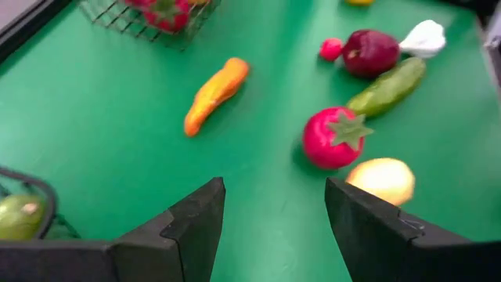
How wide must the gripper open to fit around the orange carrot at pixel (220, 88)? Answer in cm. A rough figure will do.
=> 3 cm
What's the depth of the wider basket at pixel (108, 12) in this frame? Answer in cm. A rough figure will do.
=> 41 cm
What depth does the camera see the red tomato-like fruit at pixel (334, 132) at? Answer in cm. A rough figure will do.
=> 27 cm
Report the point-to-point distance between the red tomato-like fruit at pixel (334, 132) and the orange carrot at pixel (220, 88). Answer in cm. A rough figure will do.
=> 15 cm
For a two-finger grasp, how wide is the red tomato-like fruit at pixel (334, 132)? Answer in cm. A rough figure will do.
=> 6 cm
